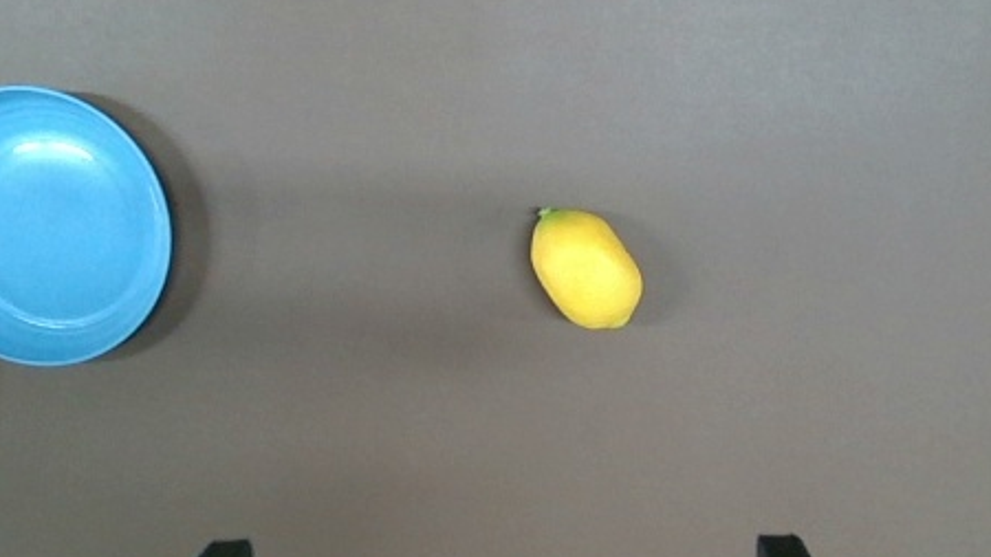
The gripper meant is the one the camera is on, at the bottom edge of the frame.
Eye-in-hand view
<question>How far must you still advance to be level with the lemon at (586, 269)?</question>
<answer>384 millimeters</answer>
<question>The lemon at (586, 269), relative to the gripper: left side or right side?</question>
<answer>Right</answer>
